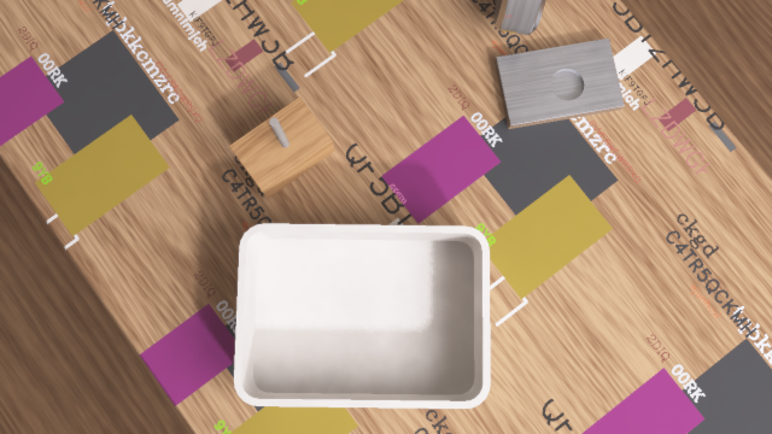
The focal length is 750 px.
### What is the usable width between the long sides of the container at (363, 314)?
13 cm

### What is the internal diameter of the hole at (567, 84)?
3 cm

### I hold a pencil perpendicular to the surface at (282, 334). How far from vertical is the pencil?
0 deg

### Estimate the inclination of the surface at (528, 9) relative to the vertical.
35 deg

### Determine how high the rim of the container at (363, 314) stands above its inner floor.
6 cm

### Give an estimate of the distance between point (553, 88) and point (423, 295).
22 cm

